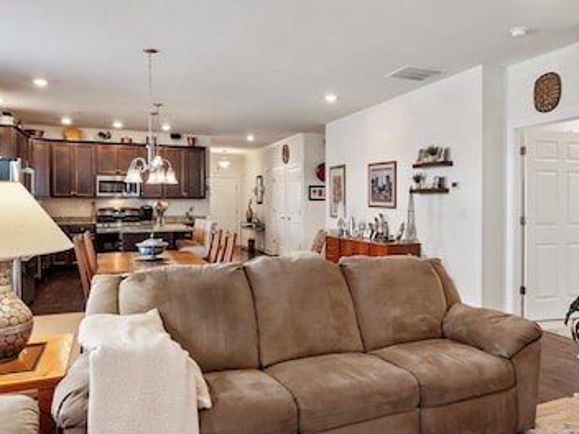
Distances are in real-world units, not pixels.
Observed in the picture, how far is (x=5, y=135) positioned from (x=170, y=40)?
3.78 m

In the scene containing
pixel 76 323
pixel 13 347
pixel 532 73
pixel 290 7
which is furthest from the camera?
pixel 76 323

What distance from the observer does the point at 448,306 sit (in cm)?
302

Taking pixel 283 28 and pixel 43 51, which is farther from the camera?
pixel 43 51

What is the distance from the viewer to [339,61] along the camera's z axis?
4.97 metres

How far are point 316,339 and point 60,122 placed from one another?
326 inches

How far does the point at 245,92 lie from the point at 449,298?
434 centimetres

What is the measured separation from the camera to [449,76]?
540cm

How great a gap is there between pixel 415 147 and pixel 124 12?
3.72 m

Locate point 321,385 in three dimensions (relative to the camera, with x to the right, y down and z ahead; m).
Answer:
(0.15, 0.74, 2.17)

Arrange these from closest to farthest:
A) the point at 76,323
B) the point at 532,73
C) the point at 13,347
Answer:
the point at 13,347 < the point at 532,73 < the point at 76,323

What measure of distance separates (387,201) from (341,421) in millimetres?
4972

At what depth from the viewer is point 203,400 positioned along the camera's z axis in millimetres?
1945

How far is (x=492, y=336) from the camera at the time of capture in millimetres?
2538

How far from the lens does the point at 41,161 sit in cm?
951

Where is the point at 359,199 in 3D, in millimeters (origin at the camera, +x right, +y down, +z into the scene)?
(1129, -273, 7699)

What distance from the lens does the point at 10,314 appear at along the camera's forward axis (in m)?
2.05

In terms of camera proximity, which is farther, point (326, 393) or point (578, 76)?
point (578, 76)

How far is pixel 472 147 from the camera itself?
5059 millimetres

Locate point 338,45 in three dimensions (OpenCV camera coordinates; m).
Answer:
(0.46, -1.56, 4.45)

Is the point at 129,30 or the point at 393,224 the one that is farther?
the point at 393,224

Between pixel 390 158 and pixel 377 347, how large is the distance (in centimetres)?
441

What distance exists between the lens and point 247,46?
4591mm
